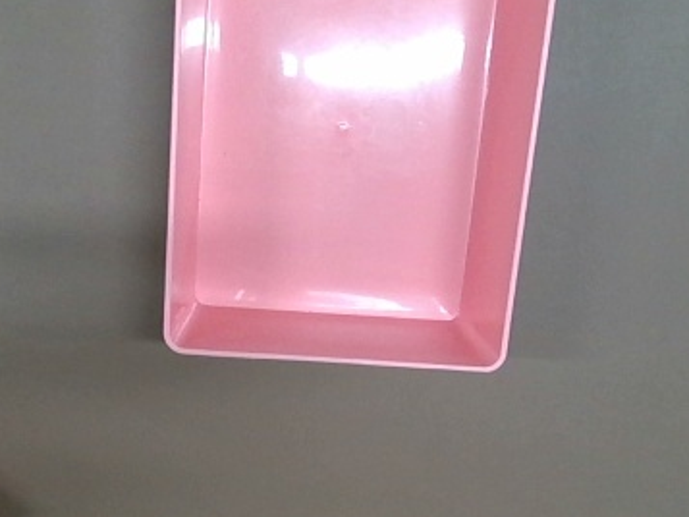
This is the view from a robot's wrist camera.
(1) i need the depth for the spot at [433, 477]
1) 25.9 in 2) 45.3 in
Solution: 1
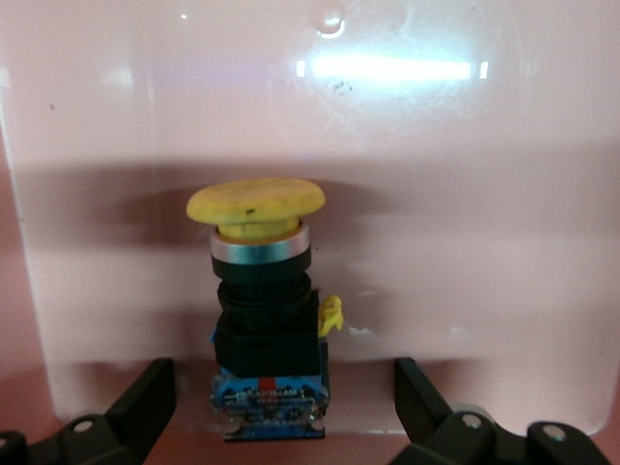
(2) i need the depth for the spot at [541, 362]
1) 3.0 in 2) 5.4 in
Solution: 2
